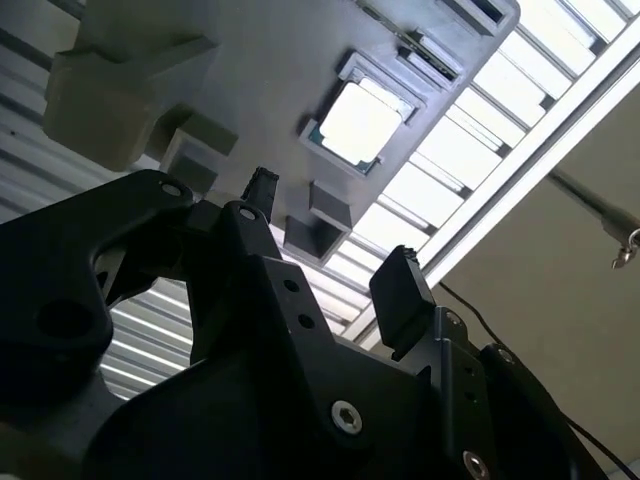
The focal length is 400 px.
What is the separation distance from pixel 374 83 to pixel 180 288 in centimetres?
23.4

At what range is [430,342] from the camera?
107 millimetres

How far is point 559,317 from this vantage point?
4.780 ft

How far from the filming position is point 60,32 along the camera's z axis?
9.44 inches

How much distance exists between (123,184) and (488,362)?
107 millimetres

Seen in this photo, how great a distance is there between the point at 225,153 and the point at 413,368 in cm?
18.2

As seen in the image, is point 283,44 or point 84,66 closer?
point 84,66

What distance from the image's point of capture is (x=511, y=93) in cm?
26.4

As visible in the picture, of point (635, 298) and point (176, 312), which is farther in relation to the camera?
point (635, 298)

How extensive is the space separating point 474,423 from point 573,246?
1.457 meters

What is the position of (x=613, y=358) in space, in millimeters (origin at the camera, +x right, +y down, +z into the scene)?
(1192, 484, 1585)

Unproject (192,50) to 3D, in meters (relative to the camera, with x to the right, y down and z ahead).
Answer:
(-0.066, -0.099, 0.206)

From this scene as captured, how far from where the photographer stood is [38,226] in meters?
0.071

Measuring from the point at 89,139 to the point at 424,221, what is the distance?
0.245m

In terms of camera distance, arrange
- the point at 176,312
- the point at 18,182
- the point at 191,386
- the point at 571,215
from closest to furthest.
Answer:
the point at 191,386, the point at 18,182, the point at 176,312, the point at 571,215

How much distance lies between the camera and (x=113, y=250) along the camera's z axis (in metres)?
0.080

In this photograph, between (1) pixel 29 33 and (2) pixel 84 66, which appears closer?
(2) pixel 84 66

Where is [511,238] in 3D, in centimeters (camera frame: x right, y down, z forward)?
(62.2, -0.2, 127.5)

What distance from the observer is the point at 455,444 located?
6.9cm

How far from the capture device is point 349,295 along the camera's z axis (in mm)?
353

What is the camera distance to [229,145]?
0.837ft

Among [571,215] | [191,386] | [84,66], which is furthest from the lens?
[571,215]

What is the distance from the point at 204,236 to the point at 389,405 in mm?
60
